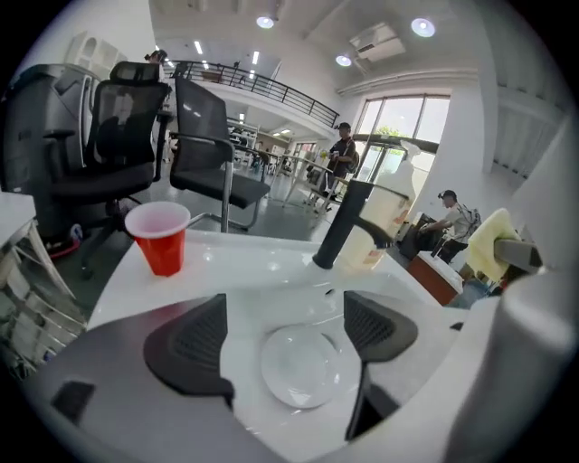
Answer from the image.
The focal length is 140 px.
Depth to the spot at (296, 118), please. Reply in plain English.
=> Looking through the camera, the spot at (296, 118) is about 448.8 cm away.
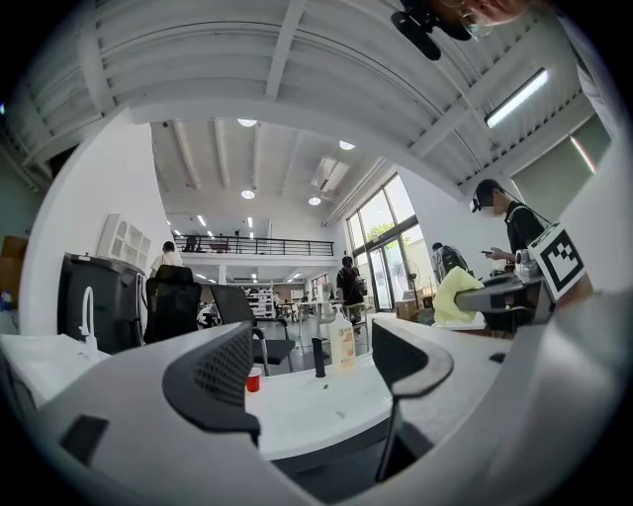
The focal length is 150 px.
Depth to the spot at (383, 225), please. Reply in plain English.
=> Looking through the camera, the spot at (383, 225) is about 495.0 cm away.
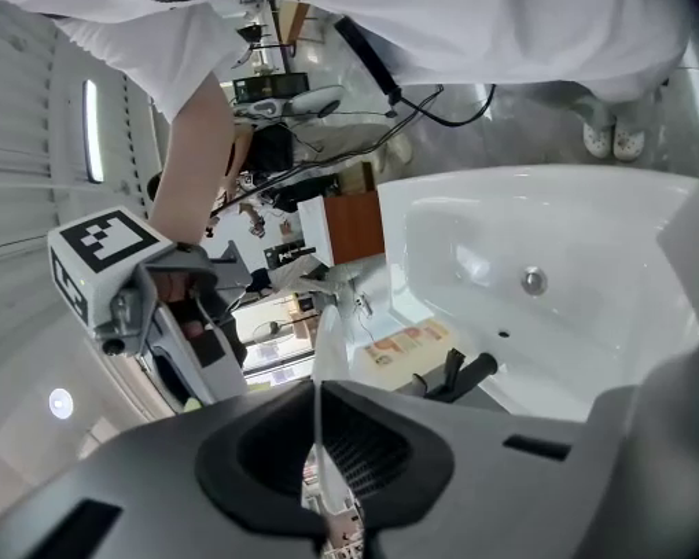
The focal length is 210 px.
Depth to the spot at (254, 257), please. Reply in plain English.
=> Looking through the camera, the spot at (254, 257) is about 318.6 cm away.
